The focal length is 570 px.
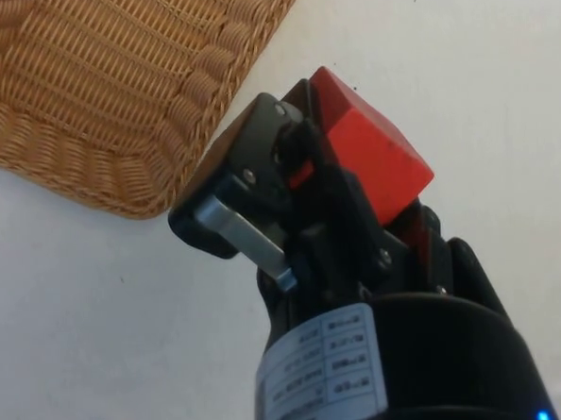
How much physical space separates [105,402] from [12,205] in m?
0.242

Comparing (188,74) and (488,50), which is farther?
(488,50)

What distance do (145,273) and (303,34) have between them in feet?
0.891

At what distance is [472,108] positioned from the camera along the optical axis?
1.837 feet

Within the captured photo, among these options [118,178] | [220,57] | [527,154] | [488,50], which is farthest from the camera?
[527,154]

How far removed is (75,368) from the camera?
1.958 feet

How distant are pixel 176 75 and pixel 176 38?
0.030 metres

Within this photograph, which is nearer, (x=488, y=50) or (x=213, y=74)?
(x=213, y=74)

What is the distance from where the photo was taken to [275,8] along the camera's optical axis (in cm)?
43.0

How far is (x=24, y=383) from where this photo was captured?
0.593 metres

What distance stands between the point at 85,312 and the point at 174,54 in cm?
27.2

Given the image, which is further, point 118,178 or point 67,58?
point 118,178

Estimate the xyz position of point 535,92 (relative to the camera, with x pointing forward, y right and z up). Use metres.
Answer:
(0.565, 0.246, 0.113)

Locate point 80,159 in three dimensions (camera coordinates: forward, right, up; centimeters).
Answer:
(48.0, -16.6, 4.2)

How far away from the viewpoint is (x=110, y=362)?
1.974 feet

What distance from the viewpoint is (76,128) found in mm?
484

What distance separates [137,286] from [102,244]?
0.056m

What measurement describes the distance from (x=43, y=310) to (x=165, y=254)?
5.16 inches

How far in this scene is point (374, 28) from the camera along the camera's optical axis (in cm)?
51.1

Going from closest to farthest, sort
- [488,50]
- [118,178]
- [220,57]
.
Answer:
[220,57] < [118,178] < [488,50]

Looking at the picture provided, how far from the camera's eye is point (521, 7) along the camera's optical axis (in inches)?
20.76

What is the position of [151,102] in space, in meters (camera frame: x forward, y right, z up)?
(0.486, -0.109, 0.091)

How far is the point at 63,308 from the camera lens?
566 mm
